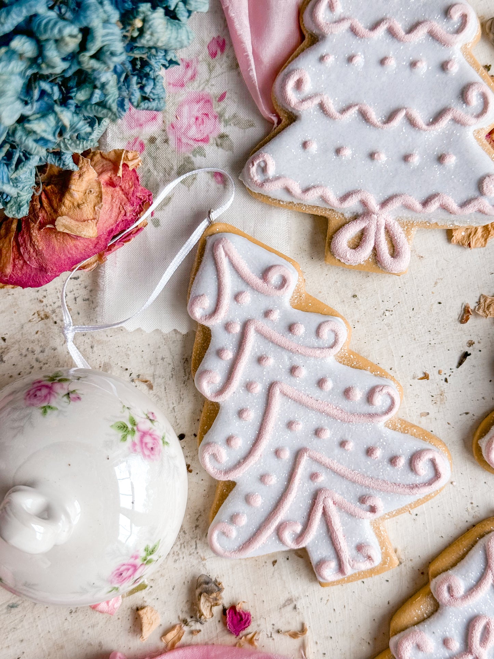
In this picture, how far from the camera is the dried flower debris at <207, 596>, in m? 0.260 m
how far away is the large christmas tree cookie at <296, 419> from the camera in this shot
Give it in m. 0.251 m
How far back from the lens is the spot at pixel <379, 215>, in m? 0.249 m
